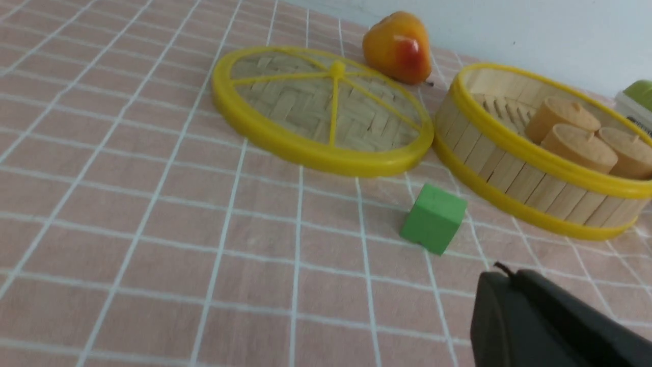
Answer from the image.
Query: How far is pixel 584,284 from where the picture was taken, in mm? Leave out the unit.
Result: 365
Query: Where in the image do you see the green cube, and how far from the camera (in mm)?
Result: 433,218, 328 mm
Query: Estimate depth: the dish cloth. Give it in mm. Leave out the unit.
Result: Not in the image
Query: camera to pixel 23,309 distance pls
Give it in mm. Leave out the unit.
Result: 221
